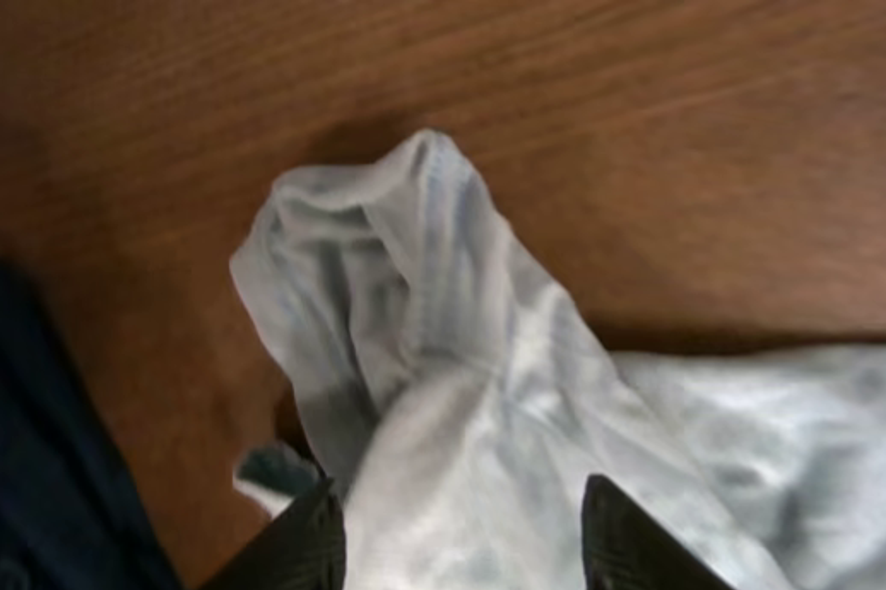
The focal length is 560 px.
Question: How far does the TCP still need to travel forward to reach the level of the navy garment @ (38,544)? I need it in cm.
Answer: roughly 3.9 centimeters

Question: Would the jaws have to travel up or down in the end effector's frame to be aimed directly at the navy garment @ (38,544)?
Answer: down

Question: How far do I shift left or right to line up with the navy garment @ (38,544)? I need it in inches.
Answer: left 4.8 inches

